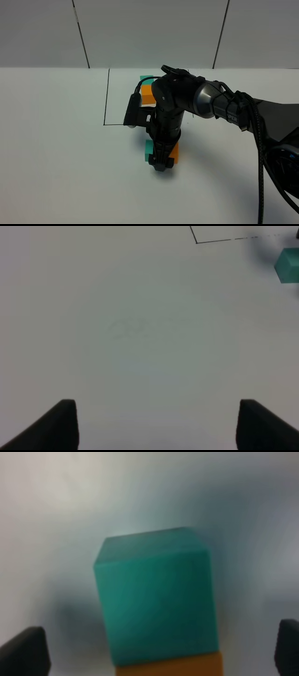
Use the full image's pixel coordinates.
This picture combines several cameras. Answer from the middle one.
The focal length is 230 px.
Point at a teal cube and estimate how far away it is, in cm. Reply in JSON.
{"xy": [287, 265], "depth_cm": 40.1}
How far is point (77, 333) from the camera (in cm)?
35.6
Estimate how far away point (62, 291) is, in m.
0.400
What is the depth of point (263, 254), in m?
0.452
